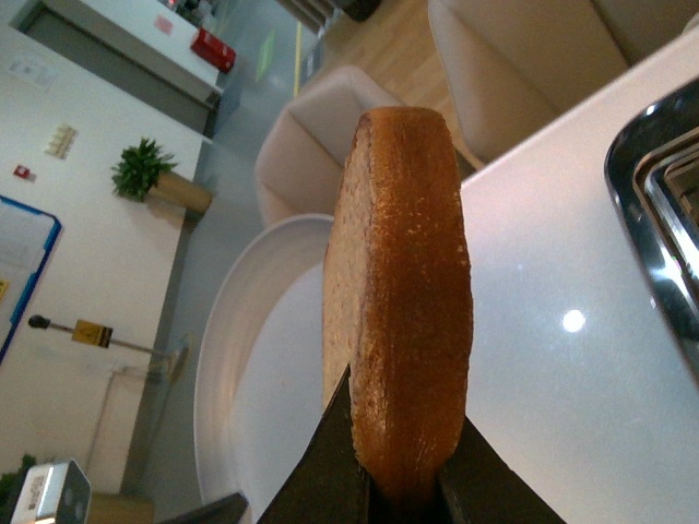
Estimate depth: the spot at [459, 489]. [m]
About 0.063 meters.
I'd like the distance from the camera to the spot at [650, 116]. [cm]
About 27.3 centimeters.
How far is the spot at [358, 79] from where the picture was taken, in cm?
About 77.3 centimeters.
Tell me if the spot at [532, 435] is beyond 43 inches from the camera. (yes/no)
No.
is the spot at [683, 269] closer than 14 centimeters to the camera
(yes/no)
No.
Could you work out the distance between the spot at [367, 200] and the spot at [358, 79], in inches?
About 30.1 inches.
